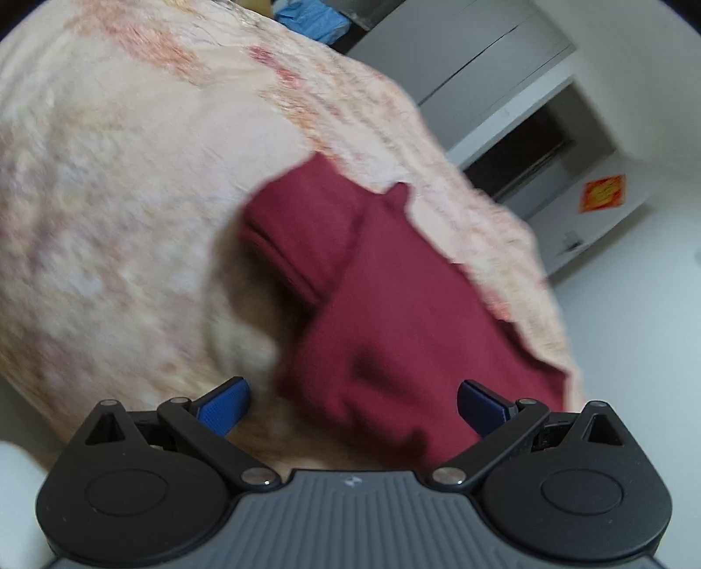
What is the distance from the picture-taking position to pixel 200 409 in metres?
0.095

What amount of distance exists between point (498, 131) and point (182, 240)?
10.089ft

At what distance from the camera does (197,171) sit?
0.160 meters

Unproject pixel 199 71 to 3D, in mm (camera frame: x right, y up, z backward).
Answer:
(-148, 222, -226)

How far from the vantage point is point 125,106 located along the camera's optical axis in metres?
0.139

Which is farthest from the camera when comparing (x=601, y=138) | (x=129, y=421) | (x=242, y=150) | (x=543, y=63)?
(x=601, y=138)

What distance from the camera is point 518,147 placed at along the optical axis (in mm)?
3714

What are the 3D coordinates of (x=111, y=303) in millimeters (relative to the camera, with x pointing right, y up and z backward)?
(-104, 0, -111)

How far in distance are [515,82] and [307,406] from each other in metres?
3.168

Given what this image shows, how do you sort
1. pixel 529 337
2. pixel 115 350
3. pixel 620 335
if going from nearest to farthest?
1. pixel 115 350
2. pixel 529 337
3. pixel 620 335

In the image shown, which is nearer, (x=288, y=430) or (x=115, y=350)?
(x=115, y=350)

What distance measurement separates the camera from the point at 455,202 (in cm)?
73.4

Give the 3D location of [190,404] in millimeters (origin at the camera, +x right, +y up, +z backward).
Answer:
(-55, -34, -96)

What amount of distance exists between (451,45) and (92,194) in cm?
311.2

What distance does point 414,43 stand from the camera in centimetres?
215.2

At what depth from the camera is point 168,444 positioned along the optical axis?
0.269 feet

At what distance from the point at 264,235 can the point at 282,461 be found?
112 millimetres

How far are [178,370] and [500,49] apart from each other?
3231mm

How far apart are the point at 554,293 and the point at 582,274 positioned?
0.325 metres

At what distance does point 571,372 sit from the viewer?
627mm

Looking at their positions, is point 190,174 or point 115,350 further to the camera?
point 190,174

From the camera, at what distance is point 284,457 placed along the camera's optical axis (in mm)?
132

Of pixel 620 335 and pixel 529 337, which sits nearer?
pixel 529 337
